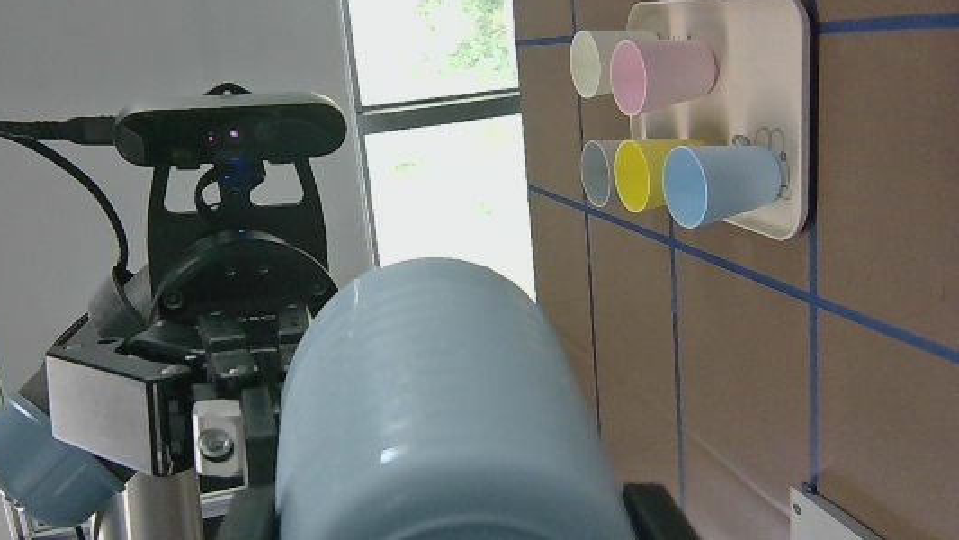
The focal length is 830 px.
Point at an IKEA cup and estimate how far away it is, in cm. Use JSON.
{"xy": [637, 168], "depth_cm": 85.5}
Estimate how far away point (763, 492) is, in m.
0.866
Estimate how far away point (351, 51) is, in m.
2.586
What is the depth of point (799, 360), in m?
0.774
